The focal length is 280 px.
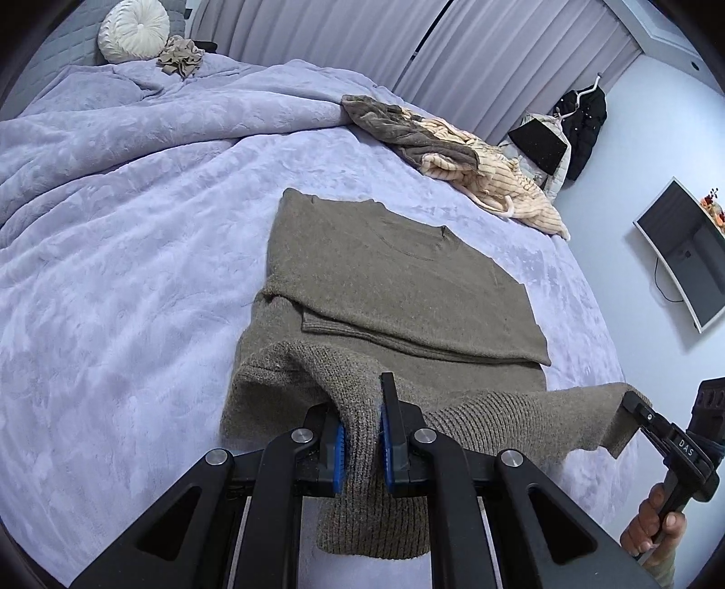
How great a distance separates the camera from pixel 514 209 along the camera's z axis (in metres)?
0.690

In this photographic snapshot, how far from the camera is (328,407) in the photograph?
9.3 centimetres

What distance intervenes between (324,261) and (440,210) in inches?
11.81

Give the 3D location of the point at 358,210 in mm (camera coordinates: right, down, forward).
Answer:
(-9, -148, 401)

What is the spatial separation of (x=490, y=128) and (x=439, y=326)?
190.0 centimetres

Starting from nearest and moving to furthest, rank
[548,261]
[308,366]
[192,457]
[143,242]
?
1. [308,366]
2. [192,457]
3. [143,242]
4. [548,261]

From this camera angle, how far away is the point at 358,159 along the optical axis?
513mm

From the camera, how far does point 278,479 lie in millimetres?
58

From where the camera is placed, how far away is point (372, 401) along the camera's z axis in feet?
0.302

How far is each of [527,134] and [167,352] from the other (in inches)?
83.58

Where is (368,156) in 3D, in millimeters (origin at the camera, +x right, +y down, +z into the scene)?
(9, -337, 551)

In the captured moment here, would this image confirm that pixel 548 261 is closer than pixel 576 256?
Yes

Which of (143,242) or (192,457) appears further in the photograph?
(143,242)

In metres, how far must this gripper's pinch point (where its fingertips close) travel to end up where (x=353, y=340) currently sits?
0.149

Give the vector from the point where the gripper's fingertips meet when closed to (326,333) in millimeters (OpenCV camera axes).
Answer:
(-37, -12, 141)

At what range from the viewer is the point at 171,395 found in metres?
0.174

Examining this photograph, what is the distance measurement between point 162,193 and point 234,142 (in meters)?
0.197

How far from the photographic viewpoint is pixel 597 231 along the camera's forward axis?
123.9cm

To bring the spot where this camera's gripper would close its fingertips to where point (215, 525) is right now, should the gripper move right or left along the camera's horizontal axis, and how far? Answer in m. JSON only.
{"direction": "left", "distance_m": 0.034}

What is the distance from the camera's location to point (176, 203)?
0.928 feet

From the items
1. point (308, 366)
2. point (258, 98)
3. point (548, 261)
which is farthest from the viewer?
point (548, 261)

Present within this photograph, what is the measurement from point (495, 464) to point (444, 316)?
28.6cm

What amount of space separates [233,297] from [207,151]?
0.308 m

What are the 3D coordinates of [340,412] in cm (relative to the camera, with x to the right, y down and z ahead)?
(-0.8, 3.4, 8.8)

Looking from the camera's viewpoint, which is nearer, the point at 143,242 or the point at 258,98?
the point at 143,242

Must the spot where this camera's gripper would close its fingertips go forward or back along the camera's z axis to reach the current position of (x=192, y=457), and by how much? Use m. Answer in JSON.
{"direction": "forward", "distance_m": 0.025}

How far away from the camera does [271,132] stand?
46.3 centimetres
